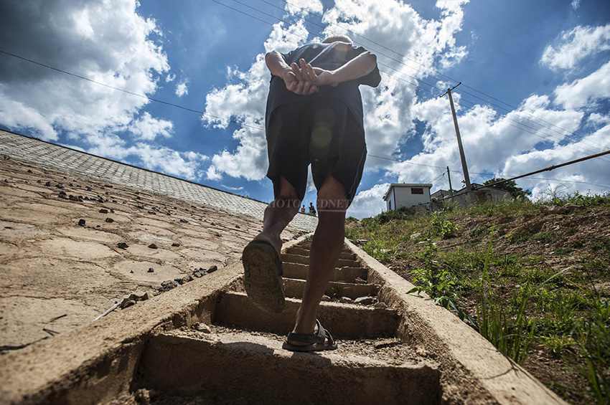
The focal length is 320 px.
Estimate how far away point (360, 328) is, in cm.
146.2
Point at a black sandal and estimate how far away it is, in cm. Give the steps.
Position in the image: (311, 339)
Edge pixels: (283, 342), (334, 339)
Size in pixels = √((334 − 283)² + (342 − 339)²) = 51 px
Actual size ≈ 18.5 cm
Depth = focal length × actual size ÷ size in pixels = 320 × 18.5 ÷ 51 = 116.1 cm
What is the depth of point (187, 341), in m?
1.043
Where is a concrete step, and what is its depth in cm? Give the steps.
Position in the image: (278, 372)
Edge pixels: (141, 361), (440, 387)
Size in pixels = √((440 − 141)² + (387 − 361)²) = 300 px
Actual size ≈ 95.3 cm
Depth = focal length × actual size ÷ size in pixels = 320 × 95.3 ÷ 300 = 101.7 cm
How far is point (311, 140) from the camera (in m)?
1.344
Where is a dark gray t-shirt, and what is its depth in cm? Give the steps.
Position in the image: (325, 62)
Edge pixels: (270, 85), (378, 69)
Size in pixels = √((378 − 270)² + (85 − 69)²) = 109 px
Actual size ≈ 50.3 cm
Depth = focal length × actual size ÷ size in pixels = 320 × 50.3 ÷ 109 = 147.7 cm
